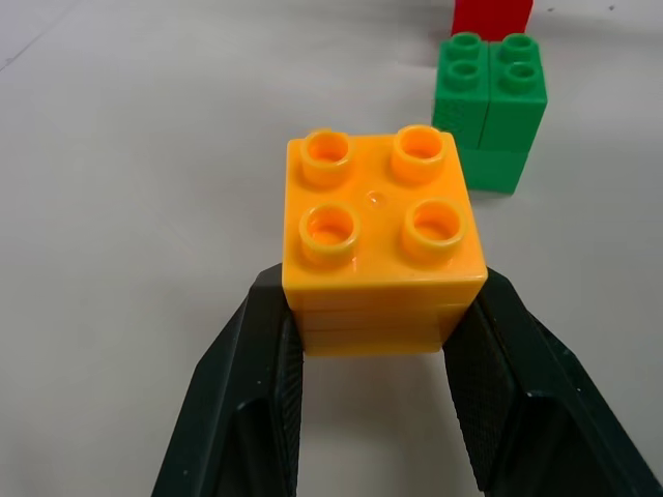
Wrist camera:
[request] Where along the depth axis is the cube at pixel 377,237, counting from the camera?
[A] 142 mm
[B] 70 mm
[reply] B
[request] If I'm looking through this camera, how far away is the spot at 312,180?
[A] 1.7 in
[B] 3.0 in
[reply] B
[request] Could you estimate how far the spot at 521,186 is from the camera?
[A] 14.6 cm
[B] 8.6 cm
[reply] A
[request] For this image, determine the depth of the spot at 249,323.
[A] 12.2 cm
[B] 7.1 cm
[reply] B
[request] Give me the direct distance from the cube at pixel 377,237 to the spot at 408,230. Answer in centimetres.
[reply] 0.7 cm
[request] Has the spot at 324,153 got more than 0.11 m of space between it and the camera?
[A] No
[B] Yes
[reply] A
